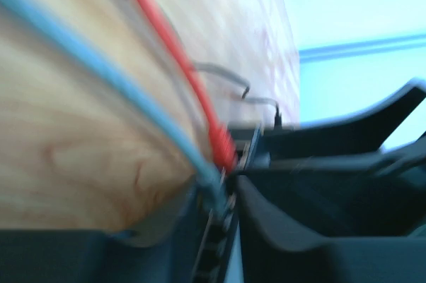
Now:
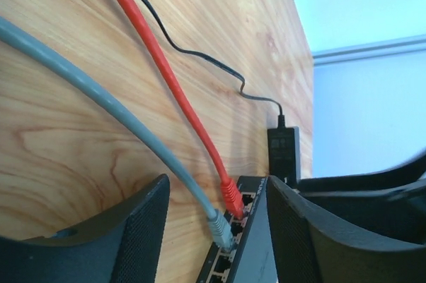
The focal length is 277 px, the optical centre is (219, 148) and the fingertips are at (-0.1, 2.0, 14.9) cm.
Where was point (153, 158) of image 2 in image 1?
[172, 166]
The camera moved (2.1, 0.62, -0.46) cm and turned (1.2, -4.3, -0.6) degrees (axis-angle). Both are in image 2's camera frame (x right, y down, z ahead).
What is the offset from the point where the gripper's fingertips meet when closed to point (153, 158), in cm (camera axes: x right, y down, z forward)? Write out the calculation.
Same point in image 1: (172, 166)
Lens distortion: small
Corrected for the turn = (172, 166) rotated by (-1.2, 4.3, 0.6) degrees = (193, 171)
Parallax in x = 193 − 153 = 40 px
Pixels from centre = 193 − 219 = -26 px
Depth = (focal length × move right − pixels from centre × move ahead) / parallax = (277 × 2.1 − (-26) × (-0.46)) / 40 = (581.7 − 11.96) / 40 = 569.74 / 40 = 14.2 cm
Right of the camera = (x − centre x) × depth / focal length = (153 − 219) × 14.2 / 277 = -3.4 cm
Down from the camera = (y − centre y) × depth / focal length = (158 − 148) × 14.2 / 277 = 0.5 cm
Offset = (right, down, depth) − fingertips = (-3.4, 0.5, 14.2) − (-0.1, 2.0, 14.9) = (-3.3, -1.5, -0.7) cm
If I closed now, would that point be between the fingertips? maybe
